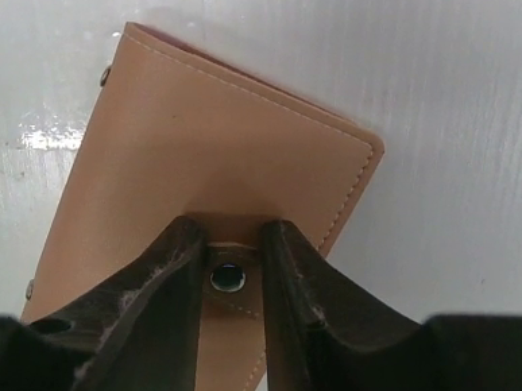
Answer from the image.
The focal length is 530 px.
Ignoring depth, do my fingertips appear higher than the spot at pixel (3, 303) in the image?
yes
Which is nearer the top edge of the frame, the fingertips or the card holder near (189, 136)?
the card holder near (189, 136)
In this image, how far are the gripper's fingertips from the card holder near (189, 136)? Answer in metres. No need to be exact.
0.03
